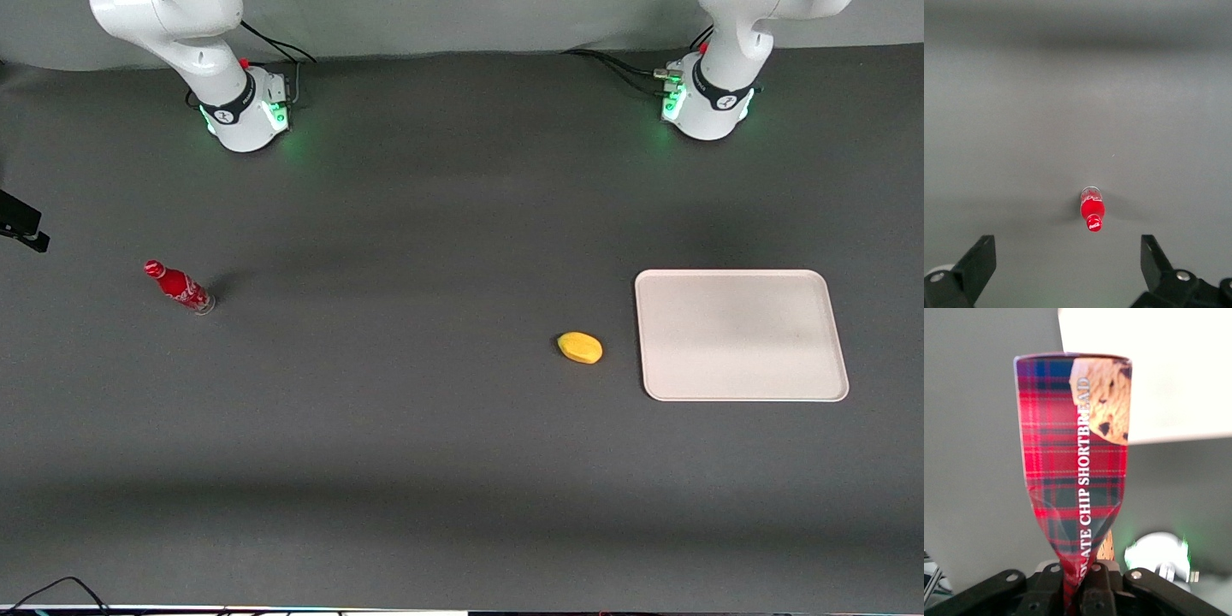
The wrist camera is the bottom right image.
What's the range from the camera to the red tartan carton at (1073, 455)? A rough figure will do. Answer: Depth: 0.09 metres.
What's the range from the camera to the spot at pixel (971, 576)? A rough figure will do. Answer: Depth: 0.84 metres.
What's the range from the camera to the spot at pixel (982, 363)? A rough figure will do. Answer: Depth: 0.46 metres.
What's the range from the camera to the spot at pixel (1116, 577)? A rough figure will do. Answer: Depth: 0.11 metres.
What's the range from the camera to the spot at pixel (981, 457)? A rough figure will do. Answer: Depth: 0.58 metres.
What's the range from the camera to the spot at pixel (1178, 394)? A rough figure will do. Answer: Depth: 0.49 metres.
